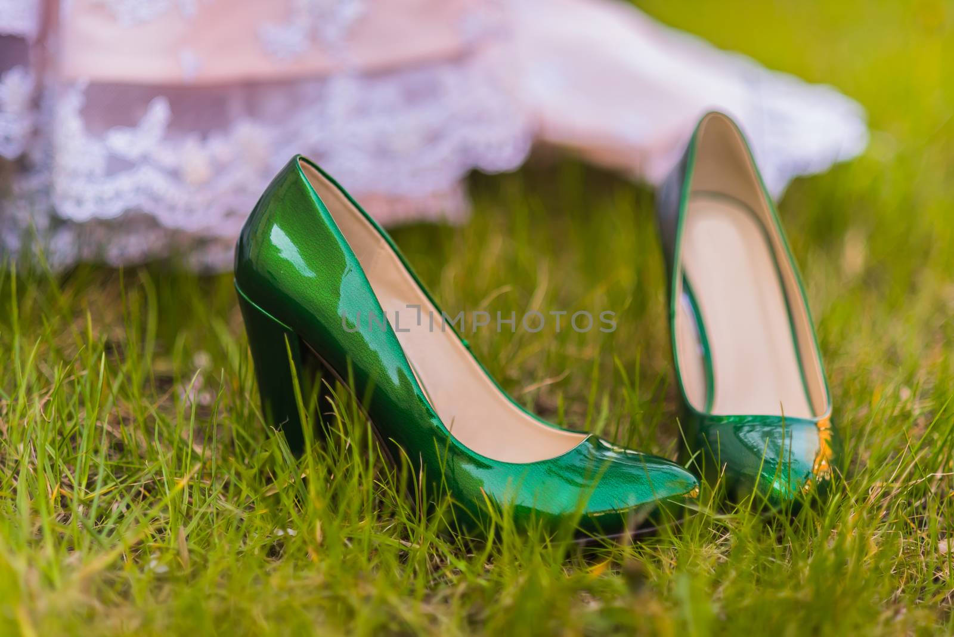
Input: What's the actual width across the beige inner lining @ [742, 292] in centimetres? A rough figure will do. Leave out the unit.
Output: 7
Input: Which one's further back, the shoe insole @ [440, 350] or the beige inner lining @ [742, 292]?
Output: beige inner lining
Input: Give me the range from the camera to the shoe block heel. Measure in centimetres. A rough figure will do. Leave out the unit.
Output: 44
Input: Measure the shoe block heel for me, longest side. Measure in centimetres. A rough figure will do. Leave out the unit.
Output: 8
